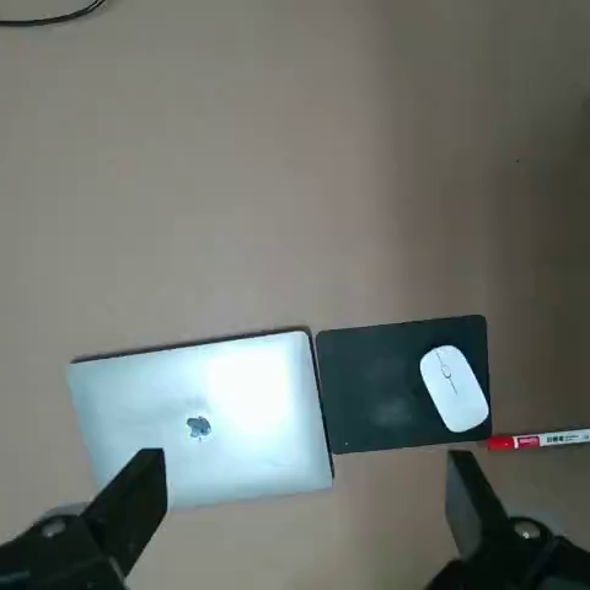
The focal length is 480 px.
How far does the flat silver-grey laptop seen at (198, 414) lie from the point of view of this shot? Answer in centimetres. It's 59.0 cm away.
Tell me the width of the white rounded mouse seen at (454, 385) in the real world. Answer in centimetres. My estimate is 5.9 cm.
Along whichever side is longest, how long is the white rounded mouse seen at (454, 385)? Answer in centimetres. I'd guess 11.2 cm.
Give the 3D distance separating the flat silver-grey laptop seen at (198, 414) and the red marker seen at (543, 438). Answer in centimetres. approx 43.2 cm
